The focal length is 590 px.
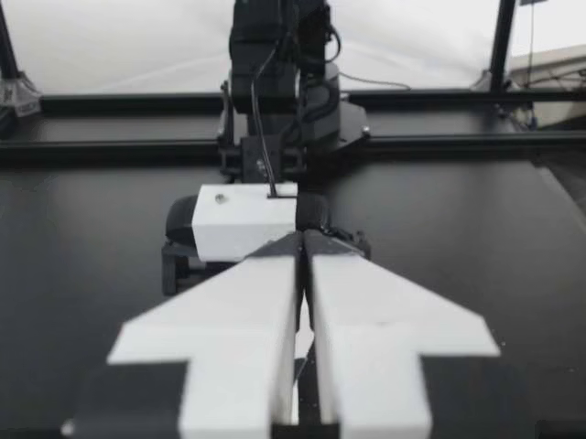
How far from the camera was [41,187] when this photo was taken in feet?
2.30

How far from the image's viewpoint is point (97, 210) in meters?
0.66

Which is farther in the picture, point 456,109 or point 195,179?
point 456,109

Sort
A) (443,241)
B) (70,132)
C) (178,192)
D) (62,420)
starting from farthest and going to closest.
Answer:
(70,132) → (178,192) → (443,241) → (62,420)

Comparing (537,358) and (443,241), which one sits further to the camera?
(443,241)

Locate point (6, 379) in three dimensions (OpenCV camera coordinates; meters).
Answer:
(-0.235, 0.126, 0.451)

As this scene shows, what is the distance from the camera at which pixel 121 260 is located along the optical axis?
57.7 cm

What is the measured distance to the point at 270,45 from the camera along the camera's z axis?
0.46 m

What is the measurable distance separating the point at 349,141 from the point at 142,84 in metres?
0.45

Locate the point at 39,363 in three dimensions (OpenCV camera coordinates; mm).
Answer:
(-216, 117, 464)

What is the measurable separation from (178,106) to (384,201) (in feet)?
1.32

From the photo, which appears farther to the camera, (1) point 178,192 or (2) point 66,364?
(1) point 178,192

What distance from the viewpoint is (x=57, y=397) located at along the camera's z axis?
435 mm

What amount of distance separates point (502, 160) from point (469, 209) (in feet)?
0.44

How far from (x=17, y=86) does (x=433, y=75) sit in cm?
66.0

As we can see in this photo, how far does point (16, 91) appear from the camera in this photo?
884 mm

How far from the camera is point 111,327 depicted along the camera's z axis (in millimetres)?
497

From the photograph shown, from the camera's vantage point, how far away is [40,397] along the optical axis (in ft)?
1.43

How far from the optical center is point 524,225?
0.61m

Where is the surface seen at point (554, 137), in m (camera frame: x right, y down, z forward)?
(0.313, -0.102, 0.753)

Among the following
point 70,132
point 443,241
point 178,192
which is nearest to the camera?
point 443,241

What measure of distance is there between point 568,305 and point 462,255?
0.349 feet

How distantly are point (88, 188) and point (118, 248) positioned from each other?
0.14 meters
